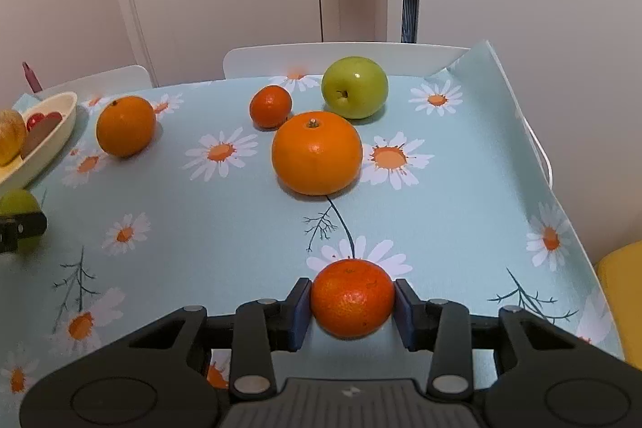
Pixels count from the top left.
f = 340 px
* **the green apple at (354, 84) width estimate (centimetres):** 5.4
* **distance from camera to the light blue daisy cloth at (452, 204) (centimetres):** 21.6
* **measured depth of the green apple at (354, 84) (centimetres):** 25.2
